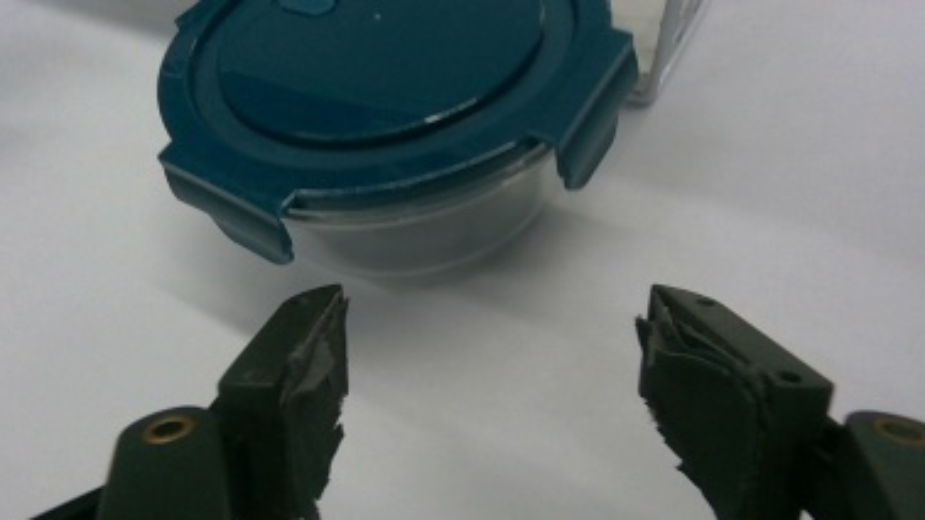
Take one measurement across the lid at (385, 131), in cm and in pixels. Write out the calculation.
True size ≈ 13.7 cm
Endpoints: (170, 131), (612, 131)
Size in pixels = 612 - 170 = 442 px
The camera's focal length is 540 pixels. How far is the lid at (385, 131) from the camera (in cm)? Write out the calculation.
Distance from the camera = focal length · true size / size in pixels = 540 · 13.7 / 442 = 16.7 cm
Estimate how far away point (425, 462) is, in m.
0.173
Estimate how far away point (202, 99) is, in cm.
17.4
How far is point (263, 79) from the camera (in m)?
0.170
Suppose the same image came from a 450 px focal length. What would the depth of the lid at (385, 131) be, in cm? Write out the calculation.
Distance from the camera = focal length · true size / size in pixels = 450 · 13.7 / 442 = 13.9 cm
